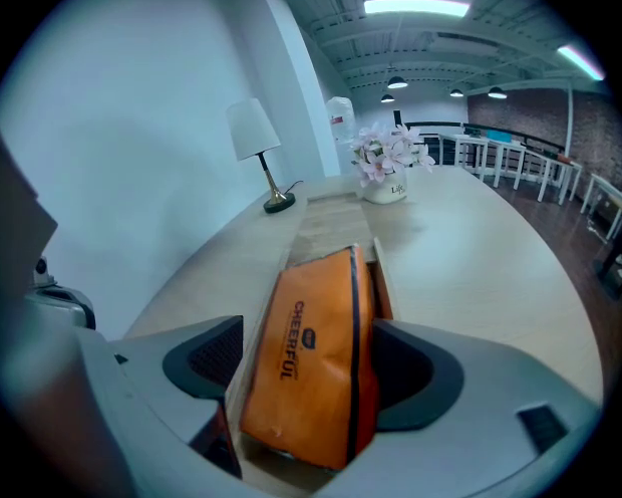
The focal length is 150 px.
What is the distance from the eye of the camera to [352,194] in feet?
0.996

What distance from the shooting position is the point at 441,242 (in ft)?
0.749

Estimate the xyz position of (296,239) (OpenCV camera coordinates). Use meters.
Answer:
(-0.021, -0.014, 0.218)

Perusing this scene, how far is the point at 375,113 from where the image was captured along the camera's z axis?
3.414m

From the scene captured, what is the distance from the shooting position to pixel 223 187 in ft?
1.945

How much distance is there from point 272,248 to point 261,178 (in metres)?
0.636

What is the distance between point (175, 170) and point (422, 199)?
0.807m

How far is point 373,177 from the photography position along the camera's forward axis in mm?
299

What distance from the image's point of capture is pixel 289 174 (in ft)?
3.493

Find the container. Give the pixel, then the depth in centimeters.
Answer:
[326, 224], 23.1 centimeters

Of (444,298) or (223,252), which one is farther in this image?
(223,252)

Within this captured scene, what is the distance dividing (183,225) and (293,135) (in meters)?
0.876

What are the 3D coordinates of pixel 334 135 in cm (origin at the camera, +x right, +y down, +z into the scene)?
(24.8, -118.1, 134.3)

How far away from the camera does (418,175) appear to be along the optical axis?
475 millimetres

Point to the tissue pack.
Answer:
(311, 352)

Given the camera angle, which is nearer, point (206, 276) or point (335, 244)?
point (335, 244)

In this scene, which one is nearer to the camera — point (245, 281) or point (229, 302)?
point (229, 302)

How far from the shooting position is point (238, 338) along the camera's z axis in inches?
2.97

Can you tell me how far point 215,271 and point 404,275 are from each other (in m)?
0.422
